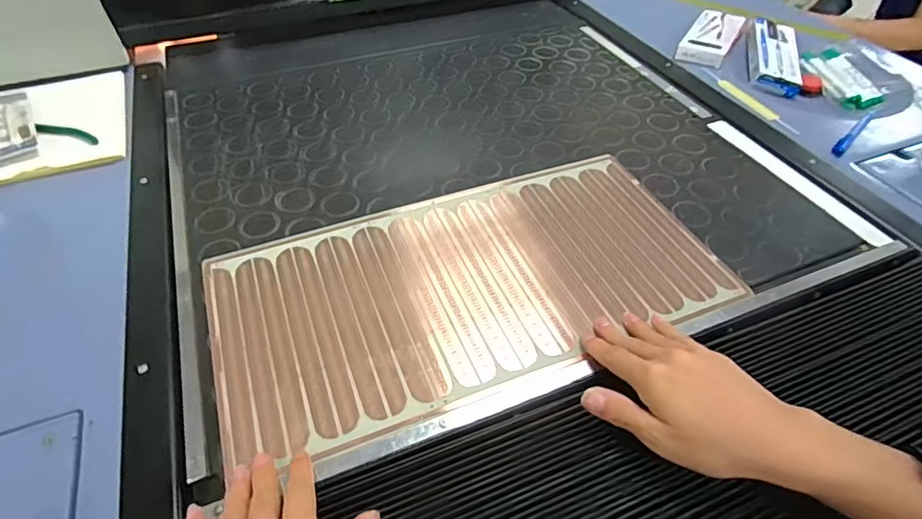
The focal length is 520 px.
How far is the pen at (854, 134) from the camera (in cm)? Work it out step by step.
Edge pixels: (870, 113), (834, 155)
Real span across the line of sight ≈ 7.2 cm
Span in pixels = √((870 - 834)² + (155 - 113)²) = 55 px
Depth = focal length × real span / span in pixels = 520 × 7.2 / 55 = 68.1 cm
